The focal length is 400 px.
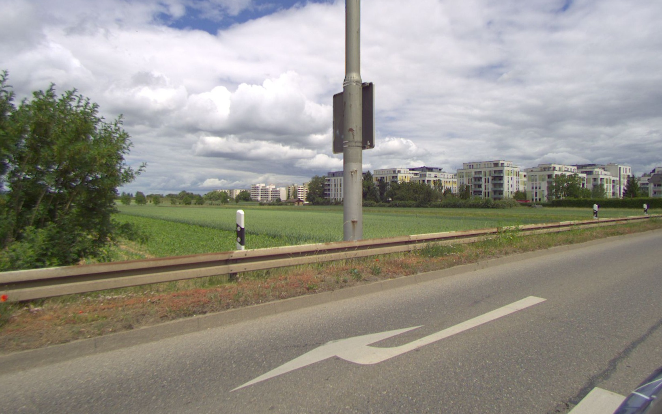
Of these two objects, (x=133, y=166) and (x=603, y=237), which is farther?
(x=603, y=237)

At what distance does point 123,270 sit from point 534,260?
12.2 m

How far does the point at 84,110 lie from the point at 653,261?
11759mm

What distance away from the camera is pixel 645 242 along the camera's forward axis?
531 inches

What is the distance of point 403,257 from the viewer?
25.9 feet

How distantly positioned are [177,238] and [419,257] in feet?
69.3

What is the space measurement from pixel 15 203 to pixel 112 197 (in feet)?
3.53

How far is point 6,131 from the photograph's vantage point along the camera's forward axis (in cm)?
422

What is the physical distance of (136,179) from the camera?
493 centimetres

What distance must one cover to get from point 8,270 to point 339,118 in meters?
6.28

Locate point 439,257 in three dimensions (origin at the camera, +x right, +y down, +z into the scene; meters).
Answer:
(2.17, 0.96, 8.15)

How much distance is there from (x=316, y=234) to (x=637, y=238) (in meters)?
14.6

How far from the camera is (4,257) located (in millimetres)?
4165

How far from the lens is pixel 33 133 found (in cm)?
442

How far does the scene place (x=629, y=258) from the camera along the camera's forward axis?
393 inches

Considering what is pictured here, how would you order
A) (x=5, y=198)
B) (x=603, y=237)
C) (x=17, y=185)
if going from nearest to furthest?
(x=5, y=198) → (x=17, y=185) → (x=603, y=237)

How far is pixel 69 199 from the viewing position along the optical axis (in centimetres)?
480

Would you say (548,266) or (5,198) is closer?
(5,198)

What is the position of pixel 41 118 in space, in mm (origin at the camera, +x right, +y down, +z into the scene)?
(-3050, -900, 4146)

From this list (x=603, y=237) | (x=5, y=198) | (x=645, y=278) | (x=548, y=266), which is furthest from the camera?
(x=603, y=237)

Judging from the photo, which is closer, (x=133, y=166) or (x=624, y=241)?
(x=133, y=166)

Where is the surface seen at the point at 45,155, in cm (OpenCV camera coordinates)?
(-302, -53, 417)

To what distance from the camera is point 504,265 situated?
8.68 metres
